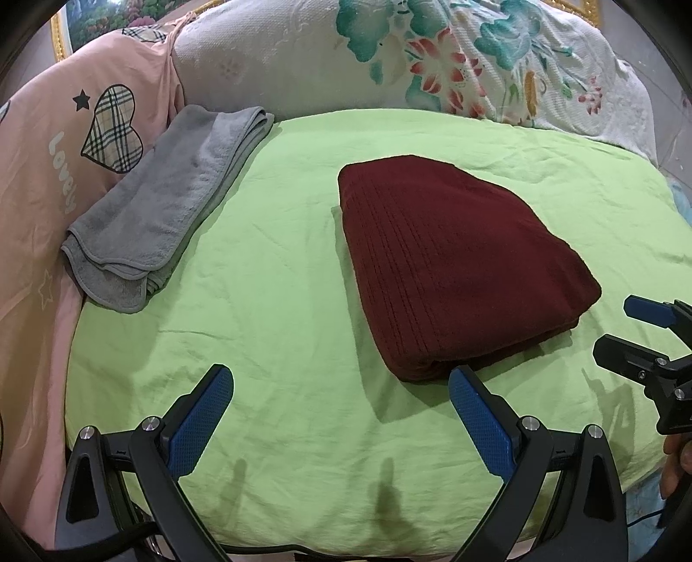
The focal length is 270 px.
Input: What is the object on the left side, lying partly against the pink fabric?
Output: A folded grey cloth
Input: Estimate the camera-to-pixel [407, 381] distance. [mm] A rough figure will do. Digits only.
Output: 201
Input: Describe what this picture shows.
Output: Black grippers with blue pads reach over a light green sheet holding a folded dark red knit item and a folded grey cloth, with pink and floral white fabrics around the edges.
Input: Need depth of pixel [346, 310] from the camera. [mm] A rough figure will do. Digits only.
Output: 254
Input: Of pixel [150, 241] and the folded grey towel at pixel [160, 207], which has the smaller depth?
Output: pixel [150, 241]
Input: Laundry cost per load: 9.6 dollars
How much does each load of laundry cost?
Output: Each load of laundry costs 9.6 dollars.
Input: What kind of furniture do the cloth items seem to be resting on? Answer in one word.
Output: Bed
